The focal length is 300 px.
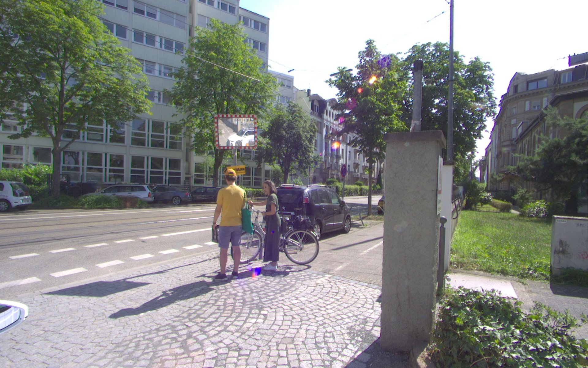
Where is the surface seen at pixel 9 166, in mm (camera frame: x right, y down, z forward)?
(-23043, -1779, 24369)

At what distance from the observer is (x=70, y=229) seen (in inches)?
376

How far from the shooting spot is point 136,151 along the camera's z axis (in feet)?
101

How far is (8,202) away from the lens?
47.6 ft

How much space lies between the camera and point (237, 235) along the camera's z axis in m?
5.01

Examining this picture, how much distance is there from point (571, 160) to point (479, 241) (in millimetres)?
11355

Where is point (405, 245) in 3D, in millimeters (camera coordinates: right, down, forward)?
(3073, 1485, 8342)

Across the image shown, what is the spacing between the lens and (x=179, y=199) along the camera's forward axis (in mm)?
23163

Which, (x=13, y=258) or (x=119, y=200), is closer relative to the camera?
(x=13, y=258)

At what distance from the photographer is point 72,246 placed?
722 centimetres

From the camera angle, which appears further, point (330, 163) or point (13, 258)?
point (330, 163)

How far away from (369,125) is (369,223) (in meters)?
4.64

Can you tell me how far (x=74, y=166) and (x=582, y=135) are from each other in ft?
122

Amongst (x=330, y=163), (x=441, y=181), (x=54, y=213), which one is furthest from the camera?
(x=330, y=163)

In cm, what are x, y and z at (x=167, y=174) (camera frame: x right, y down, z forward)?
(-1371, -153, 3255)

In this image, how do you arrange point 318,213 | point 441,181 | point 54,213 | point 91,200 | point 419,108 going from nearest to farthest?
point 441,181, point 419,108, point 318,213, point 54,213, point 91,200

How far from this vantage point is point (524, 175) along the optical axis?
16.6 m

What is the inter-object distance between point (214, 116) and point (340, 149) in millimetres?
65553

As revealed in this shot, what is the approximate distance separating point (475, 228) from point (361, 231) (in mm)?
3747

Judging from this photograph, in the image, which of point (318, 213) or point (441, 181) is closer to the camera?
point (441, 181)

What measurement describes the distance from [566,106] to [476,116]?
5.67m

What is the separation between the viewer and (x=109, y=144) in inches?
1159

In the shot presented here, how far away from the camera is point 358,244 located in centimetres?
841
